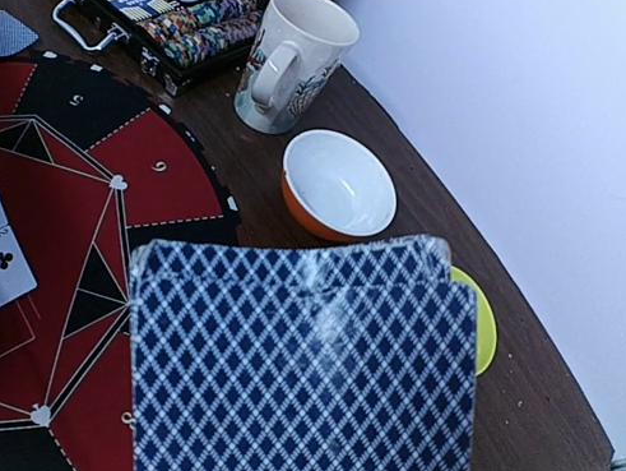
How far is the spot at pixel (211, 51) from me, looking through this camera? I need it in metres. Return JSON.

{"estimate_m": 0.441}

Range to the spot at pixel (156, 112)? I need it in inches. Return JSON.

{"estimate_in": 16.0}

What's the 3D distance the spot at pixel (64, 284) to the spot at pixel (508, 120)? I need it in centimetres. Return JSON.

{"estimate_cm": 49.9}

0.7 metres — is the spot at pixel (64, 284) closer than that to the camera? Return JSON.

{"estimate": true}

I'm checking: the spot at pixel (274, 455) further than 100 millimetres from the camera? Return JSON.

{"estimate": false}

